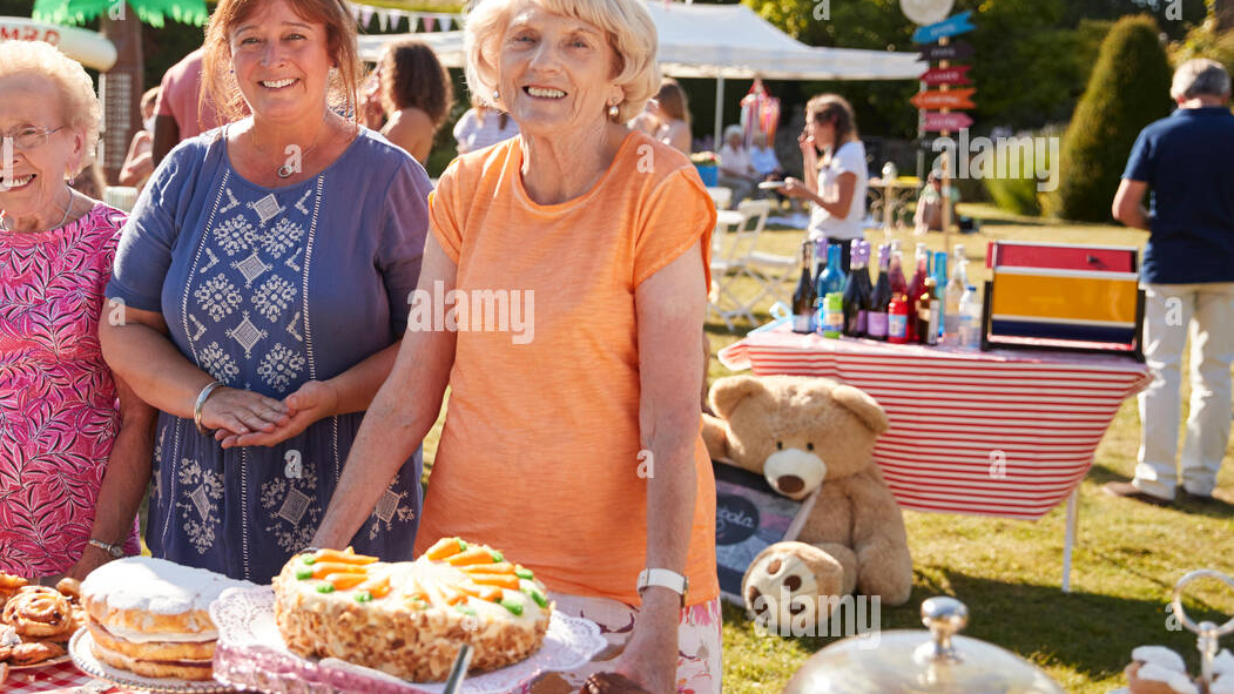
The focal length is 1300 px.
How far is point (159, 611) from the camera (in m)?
1.896
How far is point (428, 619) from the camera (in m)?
1.713
